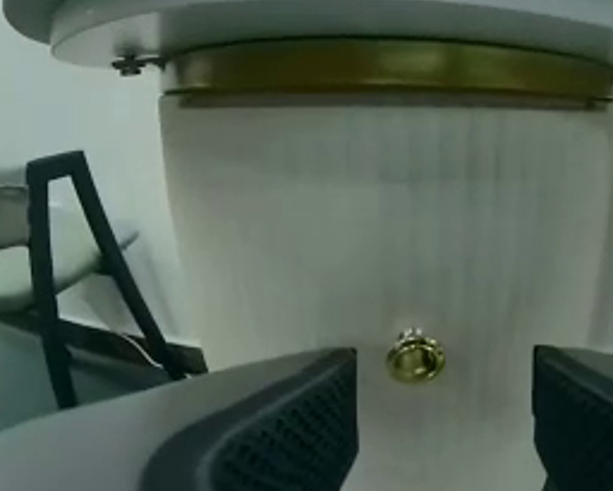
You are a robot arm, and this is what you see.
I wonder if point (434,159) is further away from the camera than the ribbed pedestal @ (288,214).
nope
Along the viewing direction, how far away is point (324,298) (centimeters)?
That's 17.8 centimeters.
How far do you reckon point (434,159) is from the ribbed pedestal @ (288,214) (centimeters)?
I get 7.0 centimeters.
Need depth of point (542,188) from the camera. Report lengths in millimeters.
I'd say 143 millimeters.
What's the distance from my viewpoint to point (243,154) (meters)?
About 0.172 meters.
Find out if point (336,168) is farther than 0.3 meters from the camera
nope
